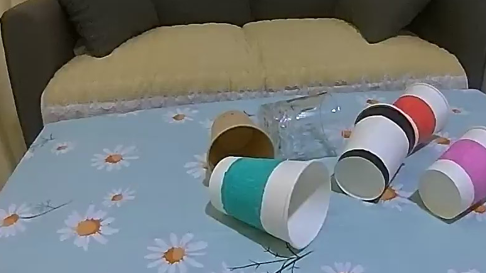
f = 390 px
> Tell me how wide the teal-banded cup at (283, 197) is. (Unit: metres) Answer in a sentence.
For the teal-banded cup at (283, 197), the width is 0.060 metres.
> how long the teal-banded cup at (283, 197) in real life
(Unit: metres) Answer in a sentence.
The object referred to as the teal-banded cup at (283, 197) is roughly 0.107 metres long.
> If you measured straight from the teal-banded cup at (283, 197) to the beige cup at (234, 135) with a ruler, what would you get? (Unit: metres) Answer in a sentence.
The distance from the teal-banded cup at (283, 197) to the beige cup at (234, 135) is 0.121 metres.
